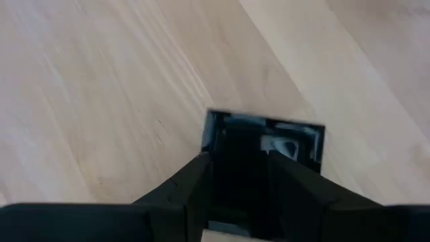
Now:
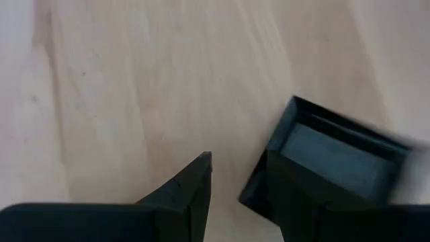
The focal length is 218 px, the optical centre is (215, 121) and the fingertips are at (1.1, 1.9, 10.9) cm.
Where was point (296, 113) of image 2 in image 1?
[215, 121]
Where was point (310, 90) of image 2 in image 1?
[228, 96]
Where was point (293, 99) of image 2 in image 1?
[209, 111]
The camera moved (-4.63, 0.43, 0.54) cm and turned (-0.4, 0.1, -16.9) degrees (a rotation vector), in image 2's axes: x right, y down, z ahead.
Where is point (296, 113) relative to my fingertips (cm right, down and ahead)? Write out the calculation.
Same point in image 1: (215, 121)
Lens distortion: small
With the camera's turn undone = (215, 121) rotated by (0.4, -0.1, 16.9) degrees = (215, 119)
Disparity in x = 215 - 296 = -81 px
Pixels from centre = 215 - 215 = 0 px
Depth = (focal length · move right - pixels from centre · move ahead) / disparity = (218 · (-4.63) - 0 · 0.54) / (-81) = (-1009.34 - 0) / (-81) = -1009.34 / (-81) = 12.5 cm
Right of the camera = (x - centre x) · depth / focal length = (296 - 215) · 12.5 / 218 = 4.6 cm
Down from the camera = (y - centre y) · depth / focal length = (113 - 121) · 12.5 / 218 = -0.5 cm
From the fingertips = (right, down, depth) - fingertips = (4.6, -0.5, 12.5) - (1.1, 1.9, 10.9) = (3.5, -2.4, 1.6) cm
If I closed now, would that point be between the fingertips? no
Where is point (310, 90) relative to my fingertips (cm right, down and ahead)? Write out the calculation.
Same point in image 1: (228, 96)
Lens distortion: small
With the camera's turn undone = (228, 96) rotated by (0.4, -0.1, 16.9) degrees = (235, 99)
Disparity in x = 235 - 310 = -75 px
Pixels from centre = 235 - 215 = 20 px
Depth = (focal length · move right - pixels from centre · move ahead) / disparity = (218 · (-4.63) - 20 · 0.54) / (-75) = (-1009.34 - 10.8) / (-75) = -1020.14 / (-75) = 13.6 cm
Right of the camera = (x - centre x) · depth / focal length = (310 - 215) · 13.6 / 218 = 5.9 cm
Down from the camera = (y - centre y) · depth / focal length = (90 - 121) · 13.6 / 218 = -1.9 cm
From the fingertips = (right, down, depth) - fingertips = (5.9, -1.9, 13.6) - (1.1, 1.9, 10.9) = (4.8, -3.8, 2.7) cm
If I closed now, would that point be between the fingertips? no
